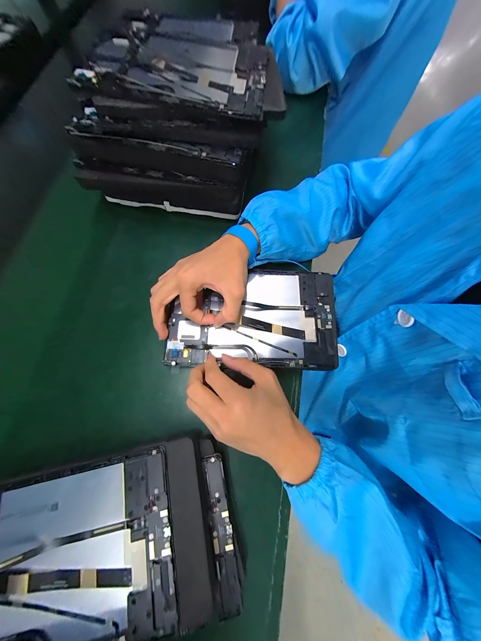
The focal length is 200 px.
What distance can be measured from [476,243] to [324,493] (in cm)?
26.7

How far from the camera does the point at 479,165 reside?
0.613 ft

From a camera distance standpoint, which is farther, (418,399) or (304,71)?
(304,71)

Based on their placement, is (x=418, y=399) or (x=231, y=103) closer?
(x=418, y=399)

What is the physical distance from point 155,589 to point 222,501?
0.087 m

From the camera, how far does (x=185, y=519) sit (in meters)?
0.216

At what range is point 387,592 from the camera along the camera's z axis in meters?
0.193

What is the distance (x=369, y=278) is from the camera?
0.917 ft

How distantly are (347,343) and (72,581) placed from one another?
396mm

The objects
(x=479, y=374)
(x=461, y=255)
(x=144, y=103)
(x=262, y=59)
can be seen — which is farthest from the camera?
(x=262, y=59)

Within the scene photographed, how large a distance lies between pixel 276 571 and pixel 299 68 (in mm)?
865

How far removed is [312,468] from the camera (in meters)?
0.220

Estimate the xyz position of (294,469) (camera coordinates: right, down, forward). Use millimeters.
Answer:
(59, 164, 224)

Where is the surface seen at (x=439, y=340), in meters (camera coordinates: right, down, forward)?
(0.166, 0.017, 0.169)

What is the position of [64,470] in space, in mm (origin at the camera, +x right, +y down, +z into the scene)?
(-197, 168, 228)

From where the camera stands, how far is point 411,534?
0.676 ft

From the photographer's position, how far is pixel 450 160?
0.673 ft

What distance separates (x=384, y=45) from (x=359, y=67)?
0.055 metres

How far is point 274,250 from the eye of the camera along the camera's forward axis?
0.300 m

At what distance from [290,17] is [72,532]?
0.887 metres

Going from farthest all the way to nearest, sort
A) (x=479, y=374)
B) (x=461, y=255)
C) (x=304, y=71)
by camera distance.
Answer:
(x=304, y=71) → (x=461, y=255) → (x=479, y=374)

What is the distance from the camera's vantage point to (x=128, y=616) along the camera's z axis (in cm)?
18.5
